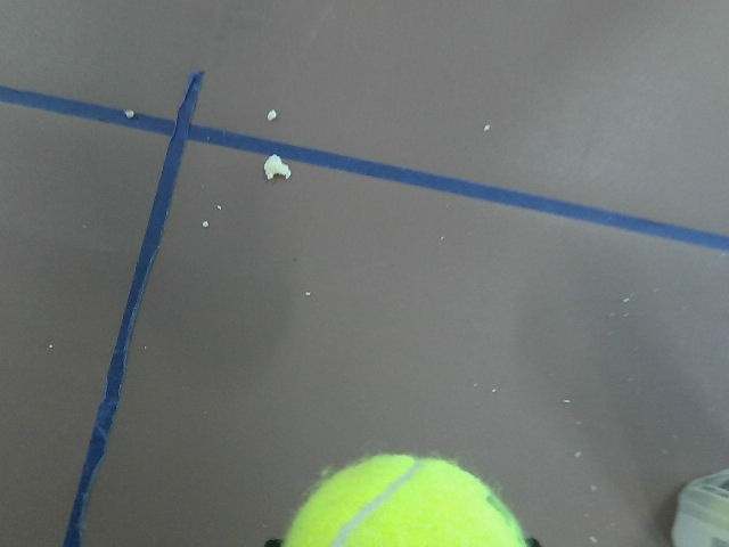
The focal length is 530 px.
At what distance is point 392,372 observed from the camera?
0.978ft

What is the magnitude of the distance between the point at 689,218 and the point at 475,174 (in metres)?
0.136

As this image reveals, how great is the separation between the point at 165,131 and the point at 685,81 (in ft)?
1.067

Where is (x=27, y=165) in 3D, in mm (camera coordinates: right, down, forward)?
(-191, -62, 299)

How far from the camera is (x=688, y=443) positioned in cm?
30.5

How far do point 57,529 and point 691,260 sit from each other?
38.9 centimetres

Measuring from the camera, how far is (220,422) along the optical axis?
288mm

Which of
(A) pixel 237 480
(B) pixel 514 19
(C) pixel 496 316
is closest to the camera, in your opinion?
(A) pixel 237 480

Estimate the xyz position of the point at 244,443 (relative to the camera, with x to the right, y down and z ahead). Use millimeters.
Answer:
(-65, 91, 287)

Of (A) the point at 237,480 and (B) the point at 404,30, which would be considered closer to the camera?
(A) the point at 237,480

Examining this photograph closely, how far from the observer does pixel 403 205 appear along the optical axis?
312mm

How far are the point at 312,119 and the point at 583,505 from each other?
271 millimetres

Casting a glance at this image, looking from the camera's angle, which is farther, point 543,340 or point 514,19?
point 514,19

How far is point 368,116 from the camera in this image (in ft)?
1.043

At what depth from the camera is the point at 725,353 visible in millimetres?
314

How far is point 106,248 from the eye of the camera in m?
0.296

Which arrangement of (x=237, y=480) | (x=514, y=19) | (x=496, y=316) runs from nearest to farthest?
(x=237, y=480) < (x=496, y=316) < (x=514, y=19)

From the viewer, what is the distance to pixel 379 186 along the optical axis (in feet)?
1.026

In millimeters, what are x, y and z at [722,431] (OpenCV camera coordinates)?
(209, 91, 307)

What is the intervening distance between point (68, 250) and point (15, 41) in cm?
13.1

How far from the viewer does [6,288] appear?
0.289 metres

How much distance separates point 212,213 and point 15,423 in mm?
152

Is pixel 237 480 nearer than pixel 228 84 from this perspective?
Yes
